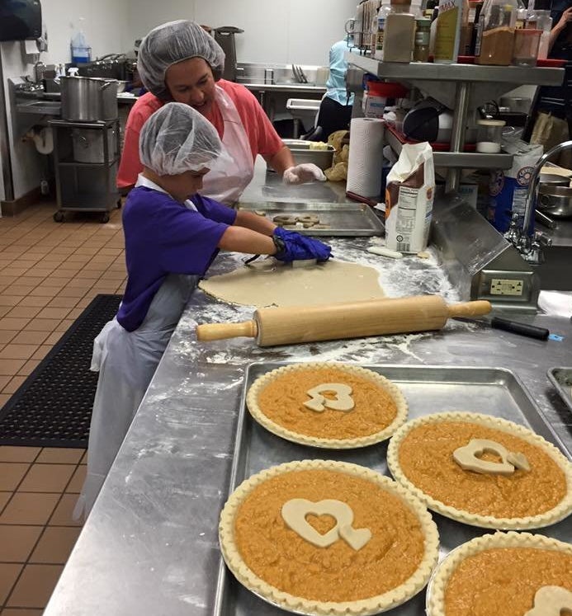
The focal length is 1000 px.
<question>What's the depth to the pie pan with orange filling @ (327, 405)?
a. 359 cm
b. 166 cm
c. 244 cm
d. 527 cm</question>
<answer>b.</answer>
<question>Camera-to-metal tray @ (327, 214) range?
a. 286 cm
b. 697 cm
c. 446 cm
d. 183 cm</question>
<answer>a.</answer>
<question>what is distance between the rolled pie dough @ (295, 284) and the knife on counter @ (511, 326)
a. 76 cm
b. 50 cm
c. 34 cm
d. 22 cm</question>
<answer>b.</answer>
<question>Is the distance from the camera to the rolled pie dough smaller than the distance from the camera to the wooden rolling pin?
a. No
b. Yes</question>
<answer>a.</answer>
<question>Which is the closer of the two, the knife on counter or pixel (215, 498)?
a. the knife on counter
b. pixel (215, 498)</question>
<answer>b.</answer>
<question>Say which is more distant from the camera: pixel (551, 458) or pixel (380, 331).
a. pixel (551, 458)
b. pixel (380, 331)</question>
<answer>b.</answer>
<question>How far does the camera sit from pixel (394, 461)?
a. 329 cm
b. 153 cm</question>
<answer>b.</answer>
<question>Estimate, in the real 3D scene, the distance from the pie pan with orange filling @ (327, 405) to the metal tray @ (327, 214).
a. 128 cm
b. 183 cm</question>
<answer>a.</answer>
